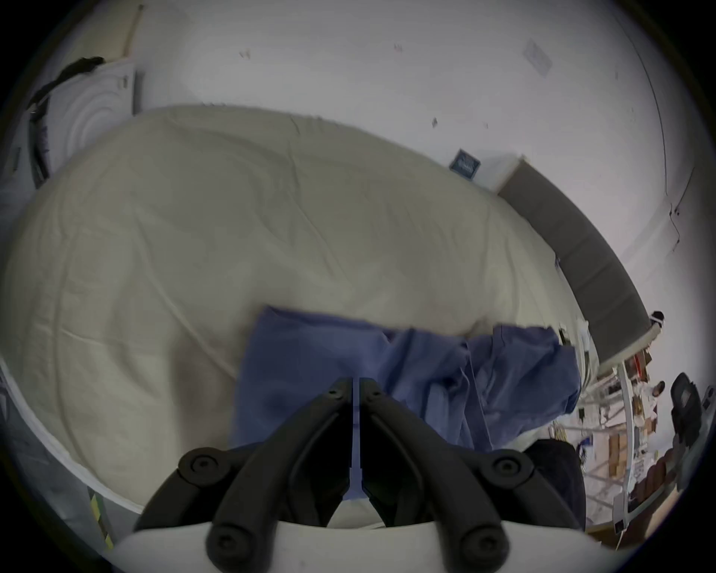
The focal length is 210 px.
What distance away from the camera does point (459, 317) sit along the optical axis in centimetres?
27.5

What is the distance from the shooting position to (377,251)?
28.6 centimetres

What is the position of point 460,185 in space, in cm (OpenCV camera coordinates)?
(42.0, -41.8, 74.2)

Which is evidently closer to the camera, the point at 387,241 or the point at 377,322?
the point at 377,322

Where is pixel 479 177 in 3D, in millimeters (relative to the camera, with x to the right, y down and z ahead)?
(768, -699, 1084)

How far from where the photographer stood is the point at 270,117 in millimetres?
554

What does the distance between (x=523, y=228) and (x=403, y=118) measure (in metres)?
0.785

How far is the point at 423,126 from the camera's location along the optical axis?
33.71 inches

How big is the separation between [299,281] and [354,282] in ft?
0.206

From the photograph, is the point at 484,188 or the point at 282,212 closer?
the point at 282,212

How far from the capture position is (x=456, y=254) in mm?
367

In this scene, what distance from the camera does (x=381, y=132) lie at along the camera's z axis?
888 mm

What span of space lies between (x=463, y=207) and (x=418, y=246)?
1.146 feet

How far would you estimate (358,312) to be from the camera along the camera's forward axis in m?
0.220

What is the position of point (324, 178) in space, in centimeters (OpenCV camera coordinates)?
(-6.2, -20.0, 35.4)

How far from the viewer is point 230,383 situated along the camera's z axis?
0.136 meters

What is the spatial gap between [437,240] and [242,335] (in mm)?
346

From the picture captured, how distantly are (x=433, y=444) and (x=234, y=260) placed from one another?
0.227 metres

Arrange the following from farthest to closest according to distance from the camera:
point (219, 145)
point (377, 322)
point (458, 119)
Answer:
point (458, 119), point (219, 145), point (377, 322)

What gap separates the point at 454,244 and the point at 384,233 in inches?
6.60

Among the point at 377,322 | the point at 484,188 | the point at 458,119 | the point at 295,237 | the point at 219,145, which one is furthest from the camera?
the point at 484,188

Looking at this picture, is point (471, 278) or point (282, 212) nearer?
point (282, 212)

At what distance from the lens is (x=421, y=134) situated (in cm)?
89.3
